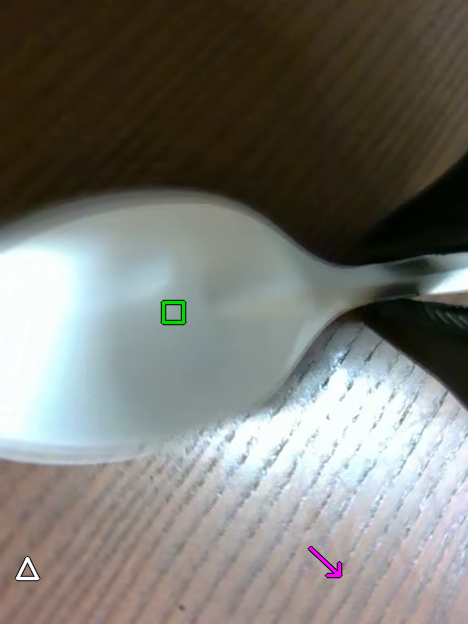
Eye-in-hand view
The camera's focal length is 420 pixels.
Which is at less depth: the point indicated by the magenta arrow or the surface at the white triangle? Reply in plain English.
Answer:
The surface at the white triangle is in front.
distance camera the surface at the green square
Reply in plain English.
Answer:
About 0.08 meters.
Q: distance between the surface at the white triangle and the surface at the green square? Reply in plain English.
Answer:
0.05 meters
